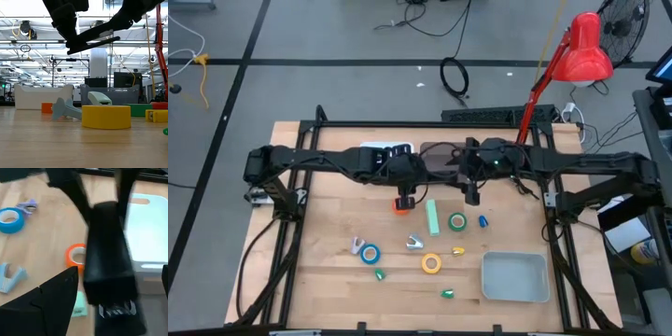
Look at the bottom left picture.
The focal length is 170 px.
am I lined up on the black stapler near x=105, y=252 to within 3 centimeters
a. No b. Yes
b.
